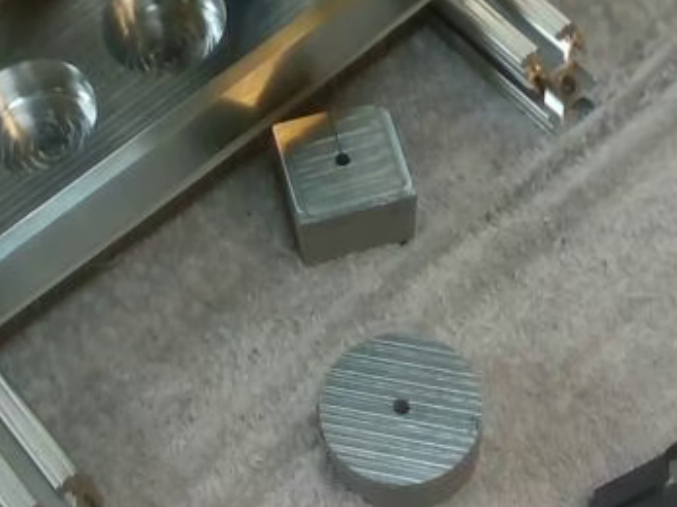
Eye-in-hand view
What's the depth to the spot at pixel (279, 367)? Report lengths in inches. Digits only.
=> 15.5
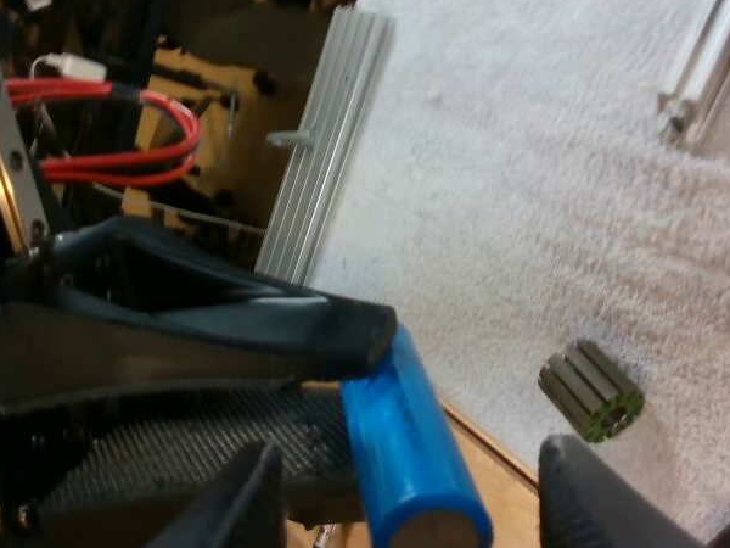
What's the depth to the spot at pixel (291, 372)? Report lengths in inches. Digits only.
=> 5.4
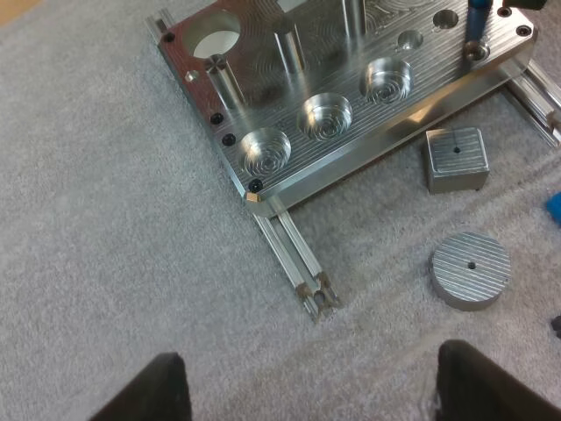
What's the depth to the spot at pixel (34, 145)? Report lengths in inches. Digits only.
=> 20.1
